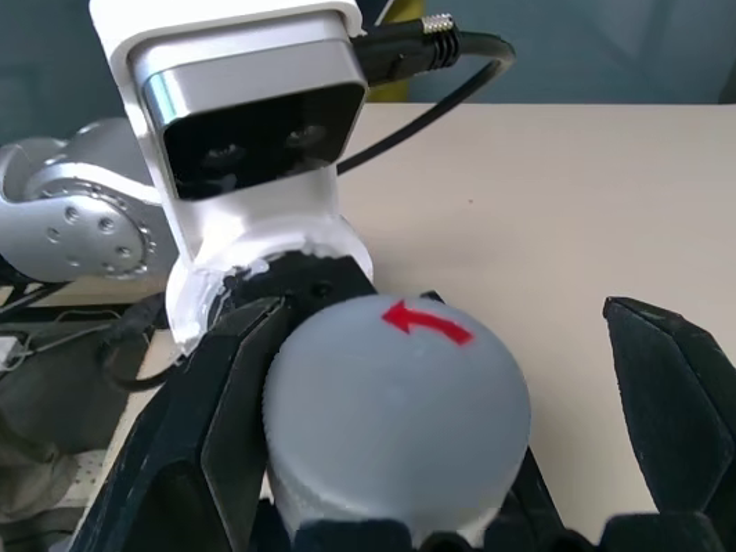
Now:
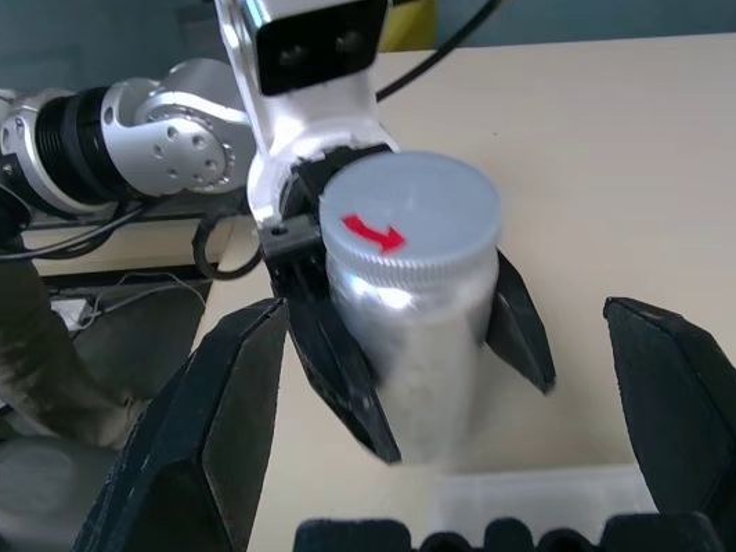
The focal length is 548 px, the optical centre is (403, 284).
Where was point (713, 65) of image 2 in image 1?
[688, 134]
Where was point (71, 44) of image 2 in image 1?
[19, 66]
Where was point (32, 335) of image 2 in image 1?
out of view
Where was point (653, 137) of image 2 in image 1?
[634, 208]
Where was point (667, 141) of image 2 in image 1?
[648, 213]
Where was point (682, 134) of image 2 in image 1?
[663, 206]
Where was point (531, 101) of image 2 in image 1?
[507, 161]
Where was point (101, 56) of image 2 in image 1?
[53, 80]
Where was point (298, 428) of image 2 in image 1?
out of view
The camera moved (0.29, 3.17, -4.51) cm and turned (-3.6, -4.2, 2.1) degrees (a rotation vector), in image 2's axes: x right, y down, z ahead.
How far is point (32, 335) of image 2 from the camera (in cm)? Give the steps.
In image 1: out of view, so can't triangulate
Depth: about 72.4 cm
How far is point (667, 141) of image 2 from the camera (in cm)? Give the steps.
In image 1: (648, 213)
Lens distortion: small
Without the rotation = (648, 213) rotated by (3.6, 4.2, -2.1) degrees = (697, 164)
Parallax in x = 697 - 667 = 30 px
Pixels from centre = 697 - 403 = 294 px
Depth = (focal length * move right - pixels from centre * move ahead) / parallax = (548 * 0.29 - 294 * (-4.51)) / 30 = (158.92 - (-1325.94)) / 30 = 1484.86 / 30 = 49.5 cm
